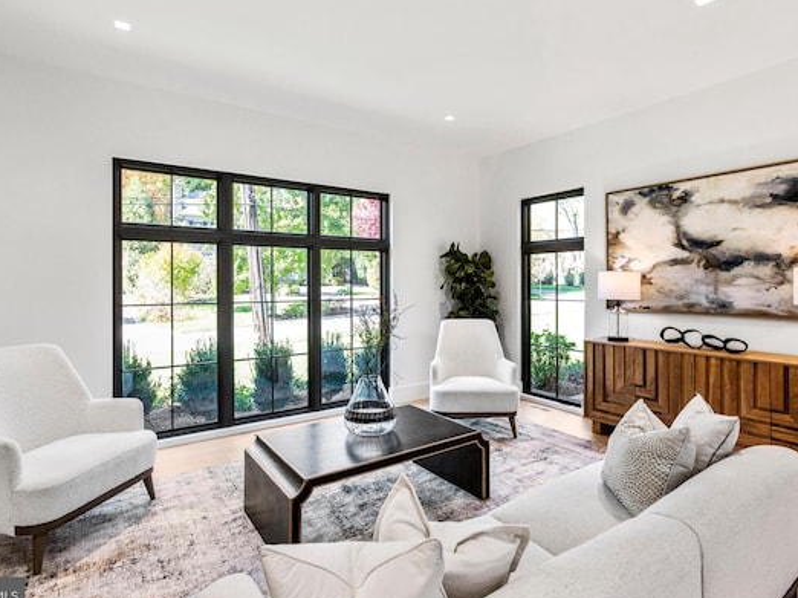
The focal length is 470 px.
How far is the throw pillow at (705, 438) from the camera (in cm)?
166.8
